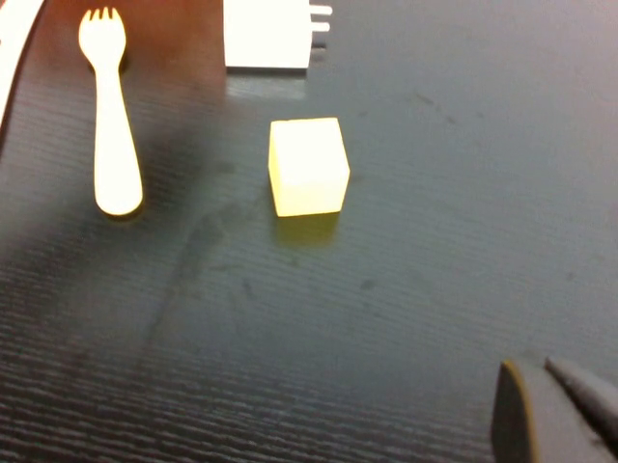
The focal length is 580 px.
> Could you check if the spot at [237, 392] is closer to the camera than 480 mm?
Yes.
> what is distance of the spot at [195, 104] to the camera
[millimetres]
351 mm.
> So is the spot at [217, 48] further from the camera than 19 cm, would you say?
Yes.
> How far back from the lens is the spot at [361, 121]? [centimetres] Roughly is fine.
36 cm.
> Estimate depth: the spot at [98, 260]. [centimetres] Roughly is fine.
29 cm.
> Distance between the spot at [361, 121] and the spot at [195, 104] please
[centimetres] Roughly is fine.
10 cm.
